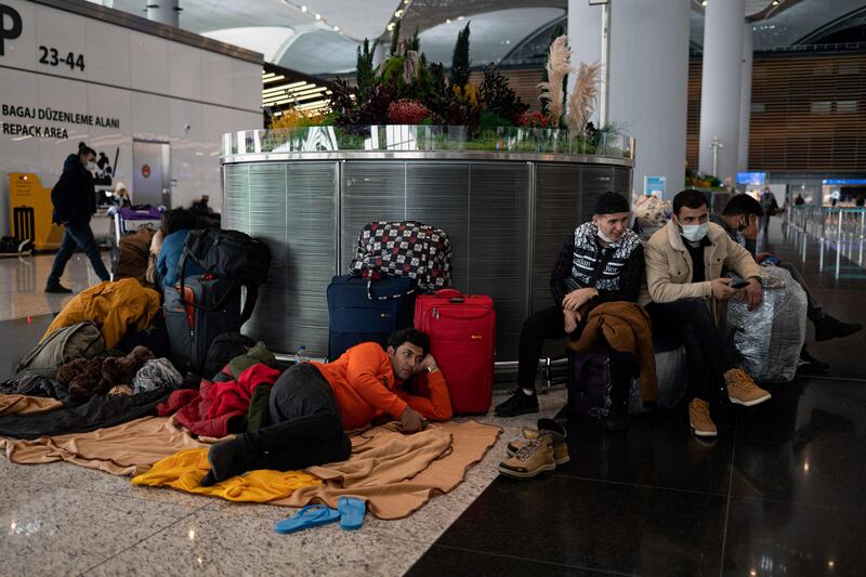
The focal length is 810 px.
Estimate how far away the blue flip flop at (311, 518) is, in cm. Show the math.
Edges: (273, 528), (339, 512)
Actual size ≈ 27.0 cm
Size in the image = √((339 − 273)² + (528 − 512)²) = 68 px
Distance = focal length × actual size / size in the image = 810 × 27.0 / 68 = 321.6 cm
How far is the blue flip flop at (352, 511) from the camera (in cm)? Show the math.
Edges: (352, 496), (352, 530)
Actual size ≈ 13.5 cm
Size in the image = 530 − 496 = 34 px
Distance = focal length × actual size / size in the image = 810 × 13.5 / 34 = 321.6 cm
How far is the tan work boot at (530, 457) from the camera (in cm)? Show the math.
Edges: (498, 463), (556, 463)
Actual size ≈ 27.0 cm
Size in the image = 556 − 498 = 58 px
Distance = focal length × actual size / size in the image = 810 × 27.0 / 58 = 377.1 cm
